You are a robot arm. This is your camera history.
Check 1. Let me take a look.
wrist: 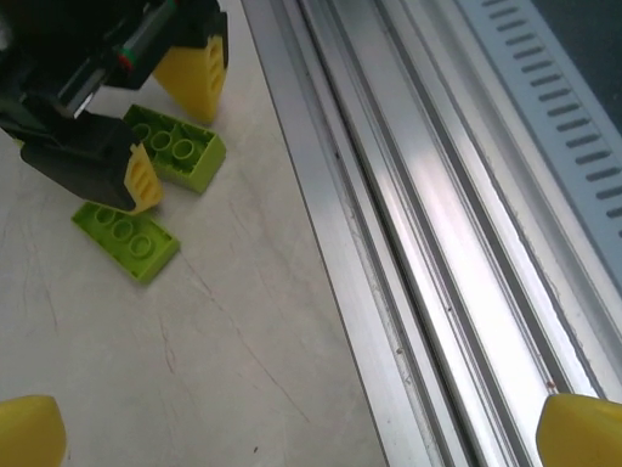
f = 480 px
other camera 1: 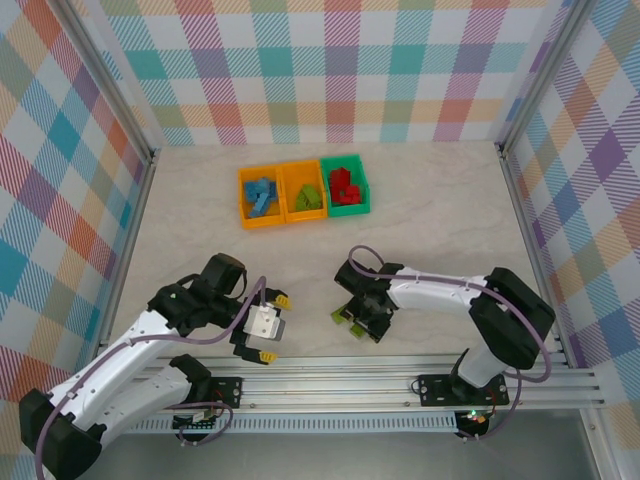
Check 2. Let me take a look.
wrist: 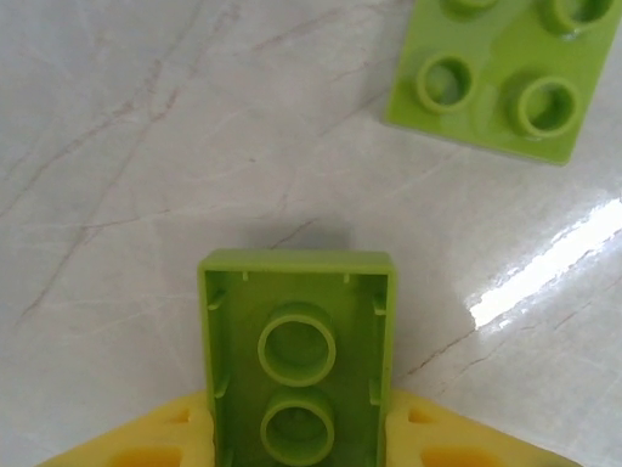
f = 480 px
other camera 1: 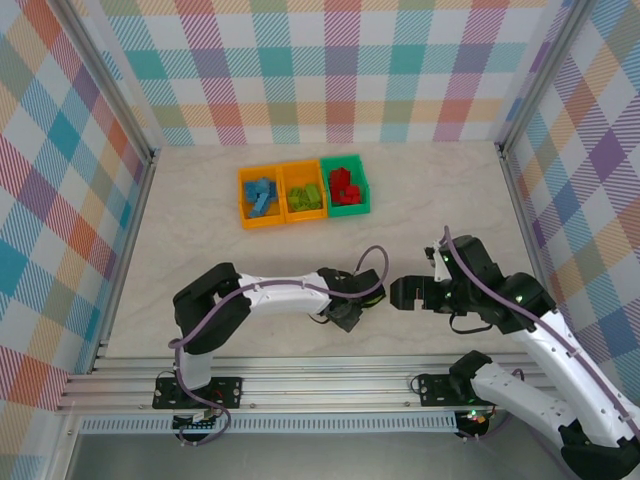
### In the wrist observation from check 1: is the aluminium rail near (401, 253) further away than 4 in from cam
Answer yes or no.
yes

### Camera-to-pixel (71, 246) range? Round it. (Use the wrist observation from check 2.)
Roughly 4 in from the viewpoint.

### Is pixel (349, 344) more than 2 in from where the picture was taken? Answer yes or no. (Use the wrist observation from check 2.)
yes

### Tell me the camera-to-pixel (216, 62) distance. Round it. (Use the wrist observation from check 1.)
It's about 10 in away.

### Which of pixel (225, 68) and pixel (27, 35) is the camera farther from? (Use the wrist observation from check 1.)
Looks like pixel (225, 68).

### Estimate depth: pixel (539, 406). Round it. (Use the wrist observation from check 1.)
It's about 9 in away.

